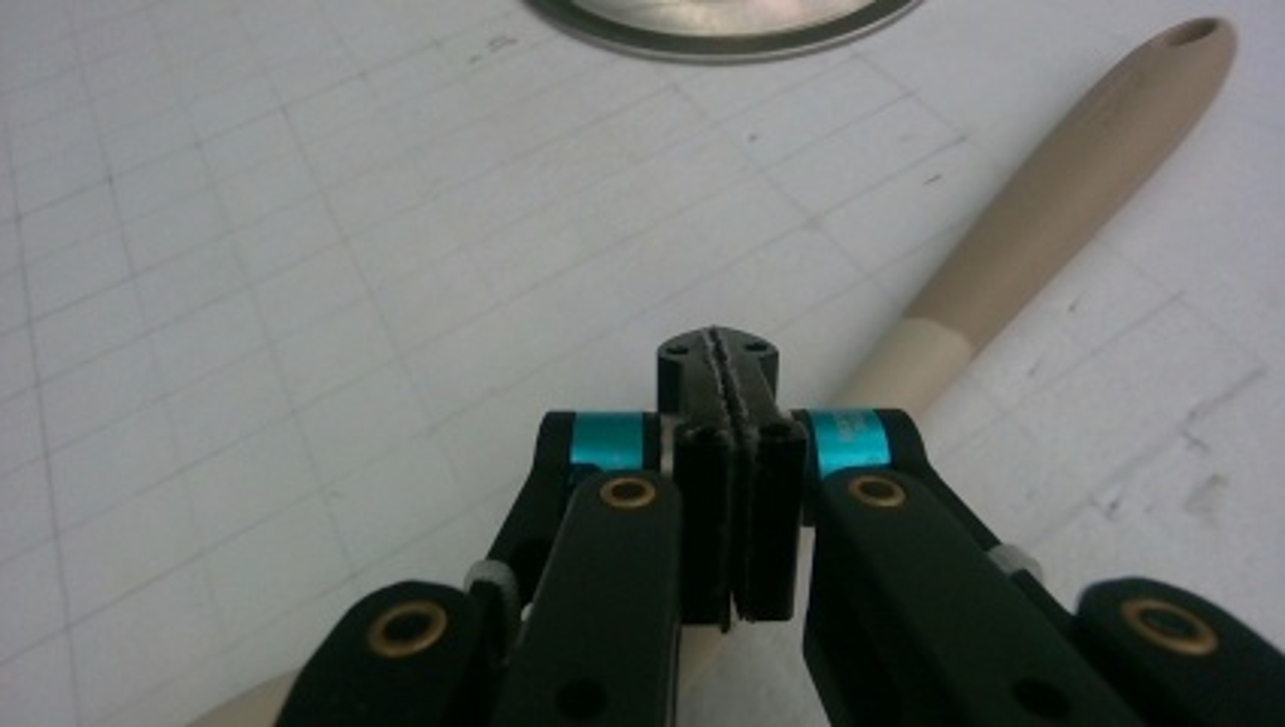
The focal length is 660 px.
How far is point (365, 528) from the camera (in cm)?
12.4
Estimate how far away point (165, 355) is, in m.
0.147
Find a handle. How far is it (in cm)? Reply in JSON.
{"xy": [1134, 113], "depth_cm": 14.3}
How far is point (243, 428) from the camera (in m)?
0.136
